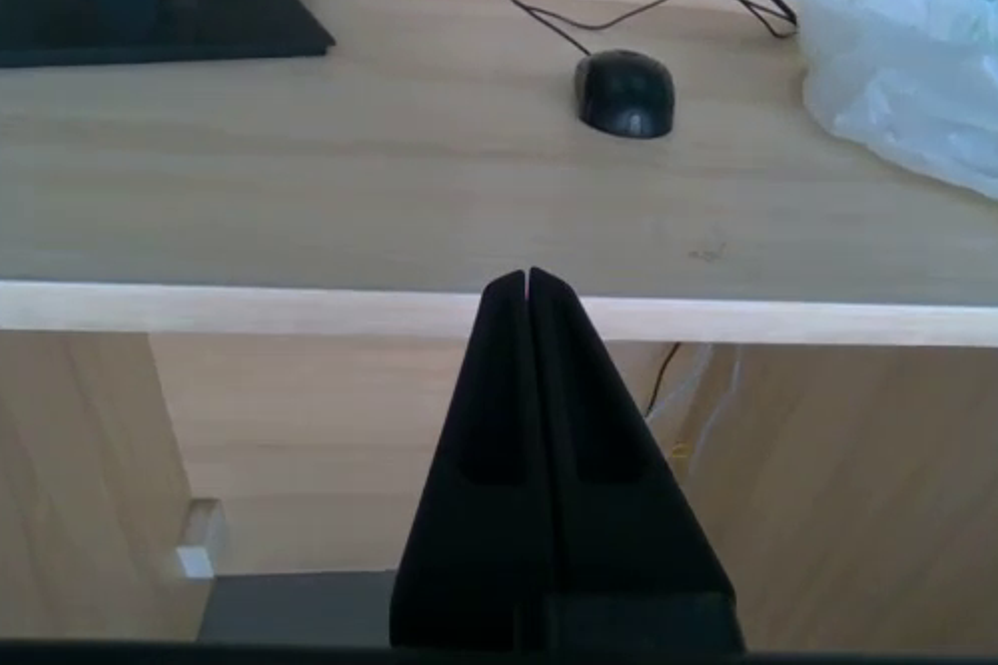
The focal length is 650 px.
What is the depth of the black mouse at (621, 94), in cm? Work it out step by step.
True span ≈ 5.1 cm
Endpoints: (577, 94), (673, 94)
Apparent span = 673 - 577 = 96 px
Depth = focal length * true span / apparent span = 650 * 5.1 / 96 = 34.5 cm
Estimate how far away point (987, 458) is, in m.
0.50
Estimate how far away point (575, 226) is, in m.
0.27
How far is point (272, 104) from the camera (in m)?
0.35
